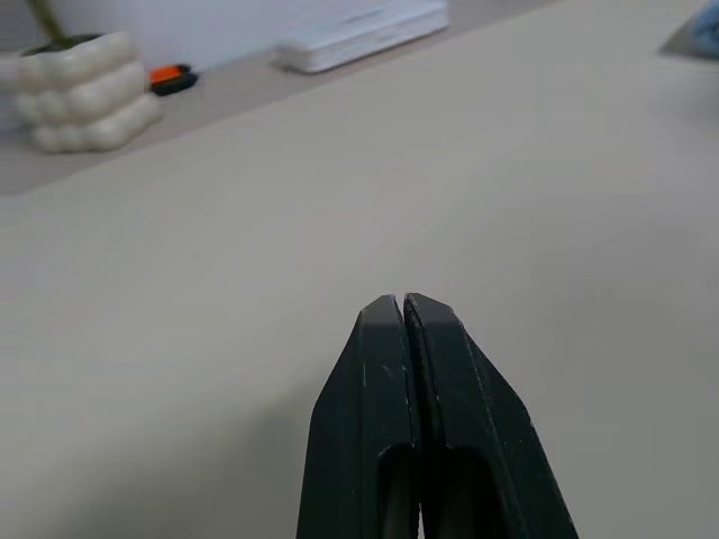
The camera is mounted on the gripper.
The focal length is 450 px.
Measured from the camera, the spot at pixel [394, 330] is 77 mm away.
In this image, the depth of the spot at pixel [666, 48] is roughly 344 mm.
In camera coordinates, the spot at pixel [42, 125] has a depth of 400 mm.
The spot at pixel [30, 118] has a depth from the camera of 398 mm.
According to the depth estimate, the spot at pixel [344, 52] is 458 mm from the camera.
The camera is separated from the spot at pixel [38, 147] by 433 mm.
